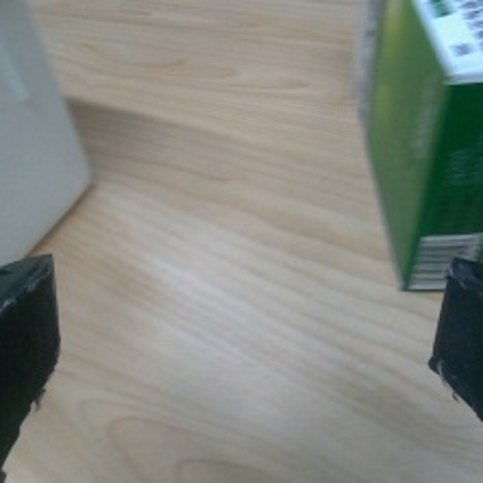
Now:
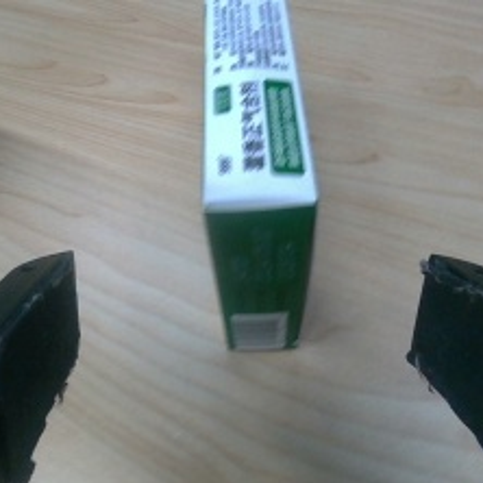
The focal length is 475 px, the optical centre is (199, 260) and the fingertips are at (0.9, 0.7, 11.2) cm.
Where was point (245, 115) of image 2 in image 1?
[469, 14]
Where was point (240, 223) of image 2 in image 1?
[480, 99]
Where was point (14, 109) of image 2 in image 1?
[149, 98]
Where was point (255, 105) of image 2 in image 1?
[478, 6]
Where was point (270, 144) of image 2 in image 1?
out of view
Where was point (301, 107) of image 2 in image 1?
out of view
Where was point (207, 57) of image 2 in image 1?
out of view
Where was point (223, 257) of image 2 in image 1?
[443, 152]
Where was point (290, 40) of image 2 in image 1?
out of view
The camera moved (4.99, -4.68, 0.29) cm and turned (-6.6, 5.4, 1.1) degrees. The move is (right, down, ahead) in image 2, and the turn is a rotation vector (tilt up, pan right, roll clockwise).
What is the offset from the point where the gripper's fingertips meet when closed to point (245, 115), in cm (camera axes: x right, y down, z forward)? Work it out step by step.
Same point in image 1: (469, 14)
Lens distortion: small
Corrected for the turn = (469, 14) rotated by (6.6, -5.4, -1.1) degrees = (423, -51)
Parallax in x = 423 - 245 = 178 px
Pixels from centre = 423 - 199 = 224 px
Depth = (focal length * move right - pixels from centre * move ahead) / parallax = (475 * 4.99 - 224 * 0.29) / 178 = (2370.25 - 64.96) / 178 = 2305.29 / 178 = 13.0 cm
Right of the camera = (x - centre x) * depth / focal length = (245 - 199) * 13.0 / 475 = 1.3 cm
Down from the camera = (y - centre y) * depth / focal length = (115 - 260) * 13.0 / 475 = -4.0 cm
Offset = (right, down, depth) - fingertips = (1.3, -4.0, 13.0) - (0.9, 0.7, 11.2) = (0.4, -4.7, 1.8) cm
Would closing now pinch that exact spot? no
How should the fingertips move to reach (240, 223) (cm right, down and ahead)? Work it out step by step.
Same point in image 1: (480, 99)
Lens distortion: small
Corrected for the turn = (480, 99) rotated by (6.6, -5.4, -1.1) degrees = (430, 40)
Parallax in x = 430 - 240 = 190 px
Pixels from centre = 430 - 199 = 231 px
Depth = (focal length * move right - pixels from centre * move ahead) / parallax = (475 * 4.99 - 231 * 0.29) / 190 = (2370.25 - 66.99) / 190 = 2303.26 / 190 = 12.1 cm
Right of the camera = (x - centre x) * depth / focal length = (240 - 199) * 12.1 / 475 = 1.0 cm
Down from the camera = (y - centre y) * depth / focal length = (223 - 260) * 12.1 / 475 = -0.9 cm
Offset = (right, down, depth) - fingertips = (1.0, -0.9, 12.1) - (0.9, 0.7, 11.2) = (0.1, -1.6, 0.9) cm
Would closing now pinch that exact spot? maybe
